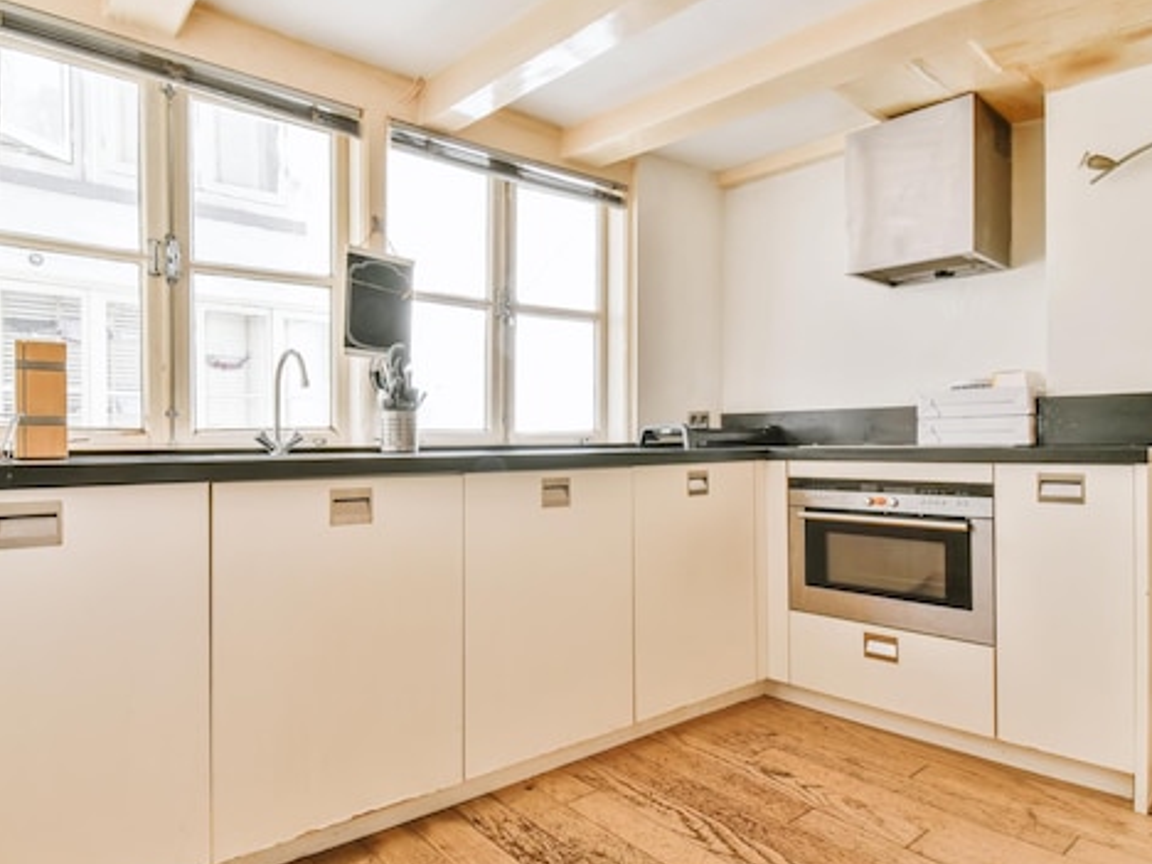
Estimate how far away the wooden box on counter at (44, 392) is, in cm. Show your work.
Endpoints: (40, 339), (41, 460)
True size ≈ 25.1 cm
Apparent size = sqrt((41 - 40)^2 + (460 - 339)^2) = 121 px
Focal length ≈ 740 px
Distance = focal length * true size / apparent size = 740 * 25.1 / 121 = 153.5 cm
